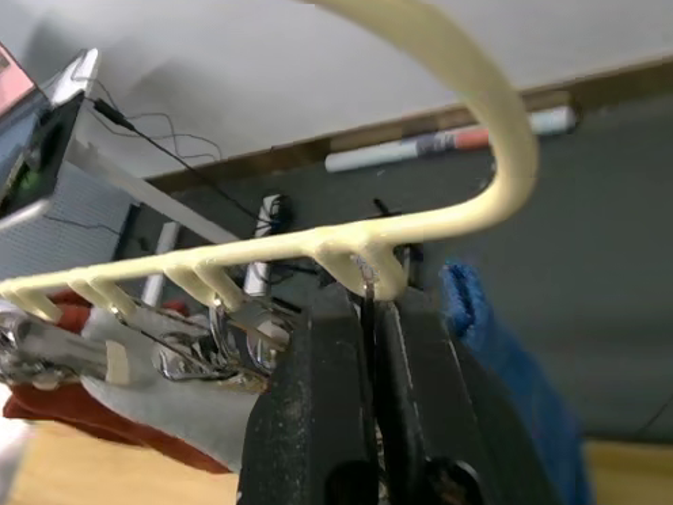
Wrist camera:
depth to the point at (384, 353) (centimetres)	7.8
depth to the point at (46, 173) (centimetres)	99.9
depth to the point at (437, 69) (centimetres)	7.1
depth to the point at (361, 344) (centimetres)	7.5
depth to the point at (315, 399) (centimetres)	6.5
